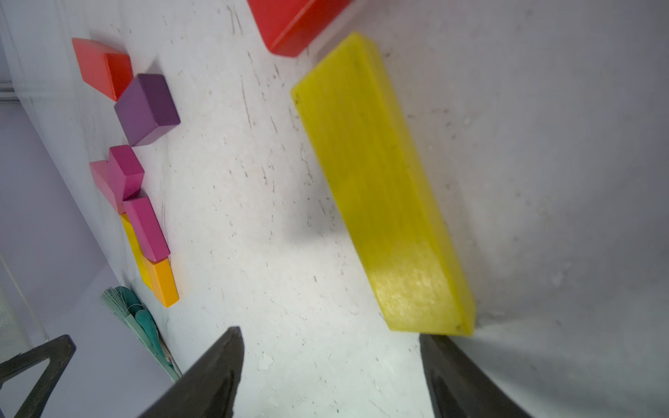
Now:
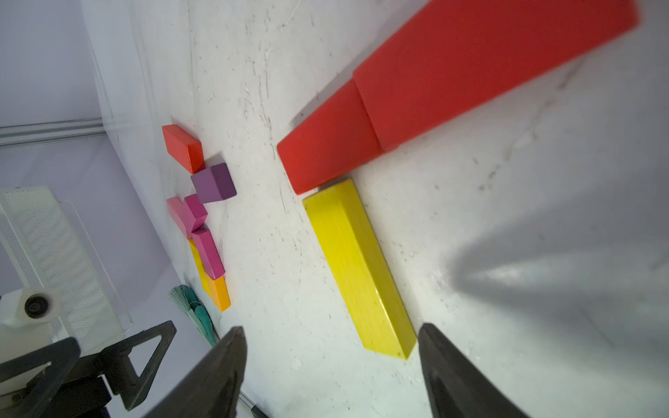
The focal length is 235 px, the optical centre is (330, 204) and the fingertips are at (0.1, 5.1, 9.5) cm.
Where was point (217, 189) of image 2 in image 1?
[148, 109]
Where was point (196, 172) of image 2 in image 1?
[120, 94]
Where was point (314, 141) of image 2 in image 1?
out of view
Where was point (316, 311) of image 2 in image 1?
[294, 276]
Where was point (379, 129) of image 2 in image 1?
out of view
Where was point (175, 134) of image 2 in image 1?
[89, 45]
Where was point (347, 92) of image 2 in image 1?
out of view
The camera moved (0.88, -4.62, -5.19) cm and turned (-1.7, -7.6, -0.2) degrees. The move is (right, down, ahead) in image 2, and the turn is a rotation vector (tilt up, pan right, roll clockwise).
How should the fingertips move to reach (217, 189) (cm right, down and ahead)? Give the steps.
Same point in image 1: (148, 109)
Lens distortion: small
Corrected for the turn = (148, 109) rotated by (1.7, 7.6, 0.2) degrees = (192, 109)
Parallax in y = 109 - 189 = -80 px
Pixels from centre = 109 - 204 = -95 px
Depth = (focal length × move down - pixels from centre × move ahead) / parallax = (235 × (-4.62) - (-95) × (-5.19)) / (-80) = (-1085.7 - 493.05) / (-80) = -1578.75 / (-80) = 19.7 cm
Right of the camera = (x - centre x) × depth / focal length = (217 - 330) × 19.7 / 235 = -9.5 cm
Down from the camera = (y - centre y) × depth / focal length = (189 - 204) × 19.7 / 235 = -1.3 cm
From the fingertips = (right, down, depth) - fingertips = (-9.5, -1.3, 19.7) - (0.1, 5.1, 9.5) = (-9.6, -6.4, 10.2) cm
Between the fingers? no
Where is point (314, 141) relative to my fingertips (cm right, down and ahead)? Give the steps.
Same point in image 1: out of view, so can't triangulate
Depth by eye ≈ 11.0 cm
Right of the camera ≈ -0.8 cm
Down from the camera ≈ -2.8 cm
From the fingertips = (right, down, depth) - fingertips = (-0.8, -2.8, 11.0) - (0.1, 5.1, 9.5) = (-0.9, -7.9, 1.5) cm
Between the fingers? no
